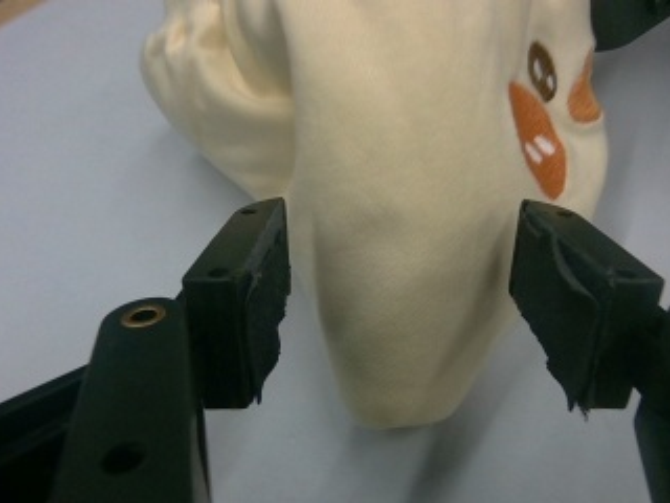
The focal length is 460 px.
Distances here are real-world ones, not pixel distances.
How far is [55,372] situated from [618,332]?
6.48 inches

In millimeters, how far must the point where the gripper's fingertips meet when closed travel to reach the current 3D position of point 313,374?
59

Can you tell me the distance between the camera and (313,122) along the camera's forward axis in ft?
0.311

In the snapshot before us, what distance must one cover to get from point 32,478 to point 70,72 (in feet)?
0.885

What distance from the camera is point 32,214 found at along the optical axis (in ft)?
0.670

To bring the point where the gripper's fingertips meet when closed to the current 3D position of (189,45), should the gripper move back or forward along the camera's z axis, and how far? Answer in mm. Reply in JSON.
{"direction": "forward", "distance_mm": 39}

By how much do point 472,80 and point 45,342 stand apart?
0.529ft

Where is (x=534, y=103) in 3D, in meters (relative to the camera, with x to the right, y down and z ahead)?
(0.055, -0.040, 0.120)

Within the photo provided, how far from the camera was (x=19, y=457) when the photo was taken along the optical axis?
6.5cm

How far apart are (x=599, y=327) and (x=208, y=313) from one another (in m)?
0.063

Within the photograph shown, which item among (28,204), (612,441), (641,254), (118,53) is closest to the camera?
(612,441)

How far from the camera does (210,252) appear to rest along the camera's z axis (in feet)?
0.273

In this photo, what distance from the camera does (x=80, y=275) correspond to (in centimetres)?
18.0

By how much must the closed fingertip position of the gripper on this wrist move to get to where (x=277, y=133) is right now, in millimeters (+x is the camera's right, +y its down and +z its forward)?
(-30, -31, 32)

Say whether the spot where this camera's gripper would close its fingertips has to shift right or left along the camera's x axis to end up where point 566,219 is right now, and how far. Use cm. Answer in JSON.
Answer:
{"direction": "right", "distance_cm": 3.4}

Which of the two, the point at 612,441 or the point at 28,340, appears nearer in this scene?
the point at 612,441

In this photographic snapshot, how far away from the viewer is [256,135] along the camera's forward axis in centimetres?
14.4

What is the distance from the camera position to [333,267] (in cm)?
9.8

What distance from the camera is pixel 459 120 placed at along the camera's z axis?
0.103 meters

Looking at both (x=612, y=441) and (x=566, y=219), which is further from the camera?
(x=612, y=441)

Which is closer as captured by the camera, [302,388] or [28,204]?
[302,388]

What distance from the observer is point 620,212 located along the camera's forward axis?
16.0 centimetres

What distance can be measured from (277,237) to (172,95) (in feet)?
0.306

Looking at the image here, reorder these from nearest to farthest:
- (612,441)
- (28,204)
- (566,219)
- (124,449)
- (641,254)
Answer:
(124,449)
(566,219)
(612,441)
(641,254)
(28,204)

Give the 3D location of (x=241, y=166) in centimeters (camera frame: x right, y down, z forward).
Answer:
(-3.1, -2.9, 15.6)

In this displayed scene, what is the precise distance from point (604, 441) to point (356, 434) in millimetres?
68

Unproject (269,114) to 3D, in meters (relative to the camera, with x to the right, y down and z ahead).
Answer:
(-0.019, -0.041, 0.136)
